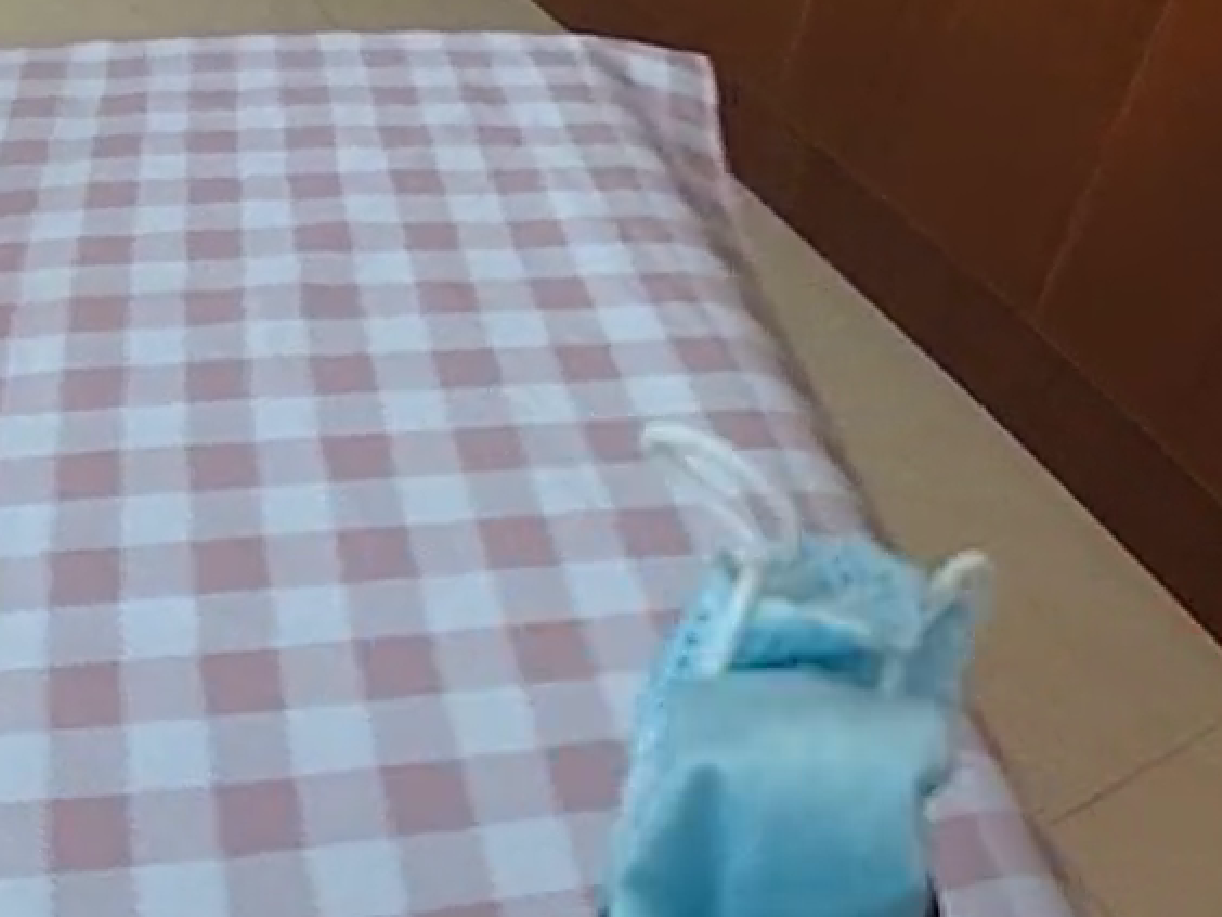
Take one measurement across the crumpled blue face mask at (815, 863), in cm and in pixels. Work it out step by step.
Actual size ≈ 2.4 cm
Endpoints: (609, 844), (932, 875)
Apparent size = √((932 - 609)² + (875 - 844)²) = 324 px
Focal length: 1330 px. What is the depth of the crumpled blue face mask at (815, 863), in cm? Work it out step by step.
Depth = focal length × actual size / apparent size = 1330 × 2.4 / 324 = 9.9 cm
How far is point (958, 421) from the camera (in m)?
1.15
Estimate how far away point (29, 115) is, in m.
0.34
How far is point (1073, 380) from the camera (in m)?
1.07
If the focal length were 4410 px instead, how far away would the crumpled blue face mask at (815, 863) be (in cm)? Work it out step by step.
Depth = focal length × actual size / apparent size = 4410 × 2.4 / 324 = 32.7 cm
